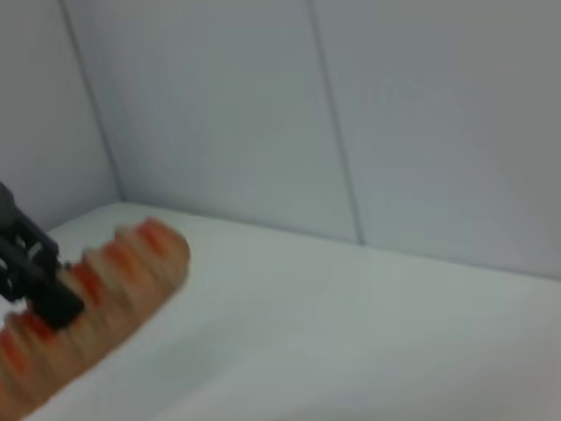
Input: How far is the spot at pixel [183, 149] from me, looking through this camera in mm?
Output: I'd say 918 mm.
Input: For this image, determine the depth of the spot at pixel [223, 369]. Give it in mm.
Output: It's about 608 mm away.
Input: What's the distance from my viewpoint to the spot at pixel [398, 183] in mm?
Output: It's roughly 678 mm from the lens.
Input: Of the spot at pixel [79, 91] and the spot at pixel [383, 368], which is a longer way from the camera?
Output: I'd go with the spot at pixel [79, 91].
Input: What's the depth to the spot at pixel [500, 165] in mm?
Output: It's roughly 592 mm from the lens.
